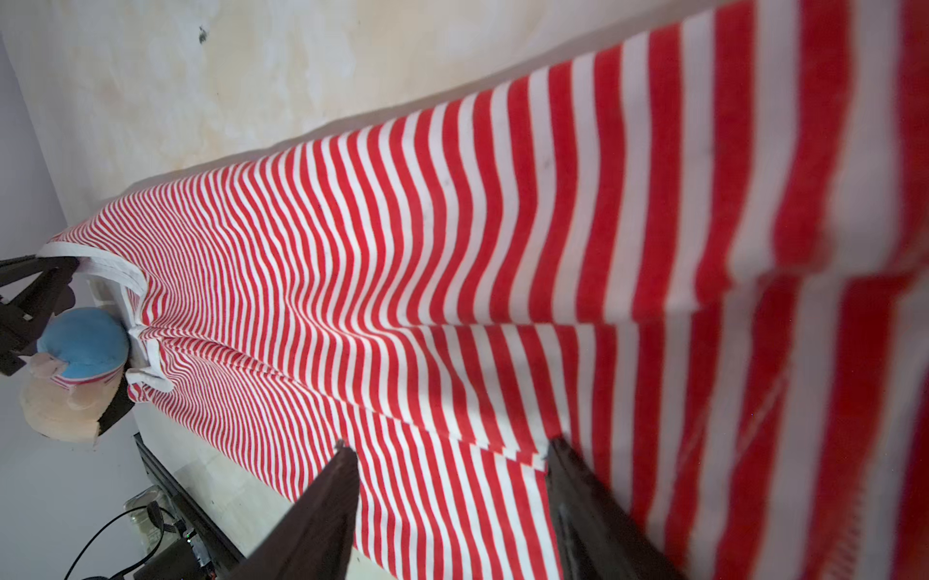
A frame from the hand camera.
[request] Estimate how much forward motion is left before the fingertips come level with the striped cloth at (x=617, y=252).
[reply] approx. 0.3 inches
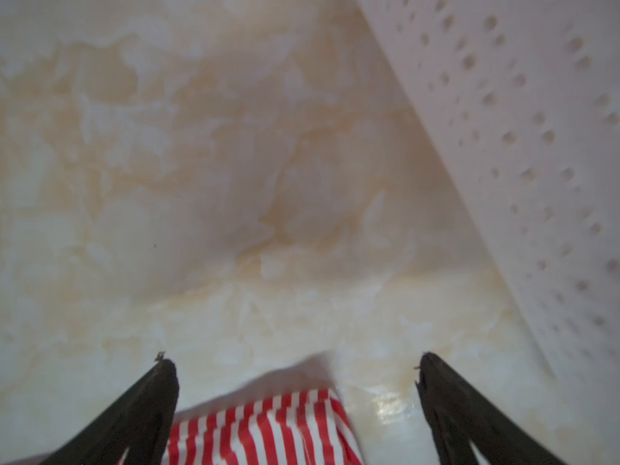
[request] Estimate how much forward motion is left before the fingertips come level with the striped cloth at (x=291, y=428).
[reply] approx. 0.4 inches
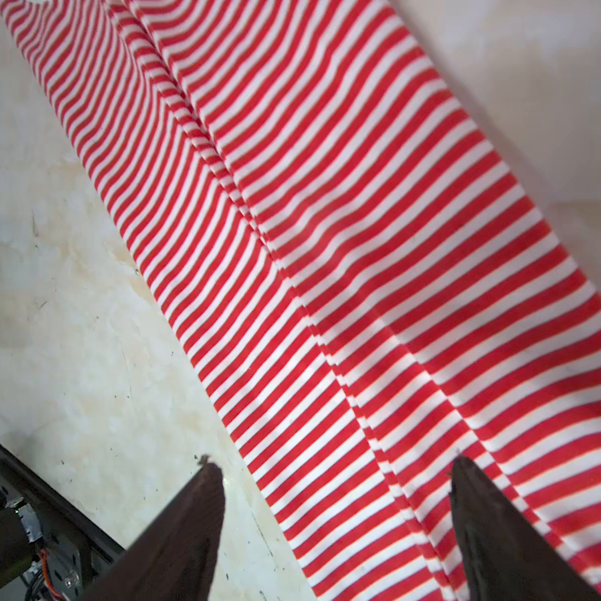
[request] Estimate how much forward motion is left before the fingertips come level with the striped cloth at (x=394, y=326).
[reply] approx. 2.6 inches
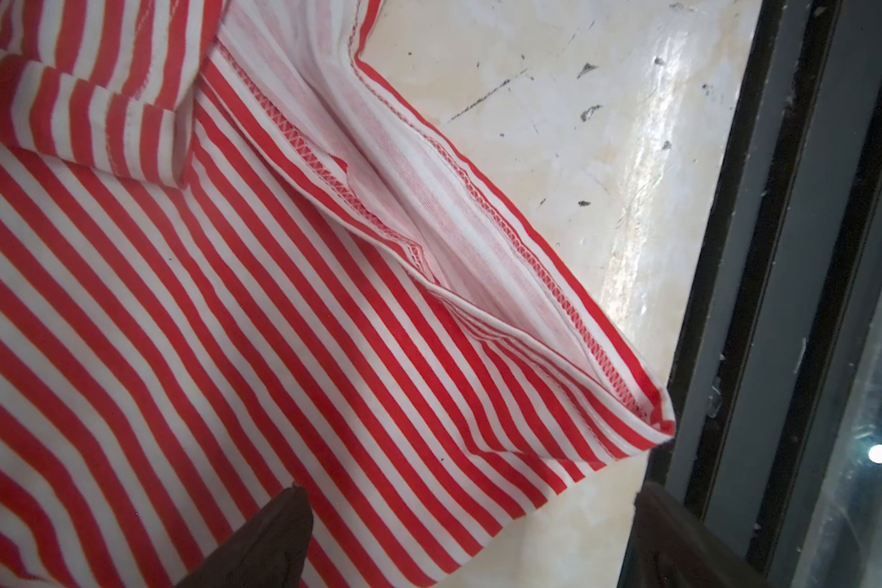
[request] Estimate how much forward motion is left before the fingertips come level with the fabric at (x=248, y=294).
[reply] approx. 2.6 inches
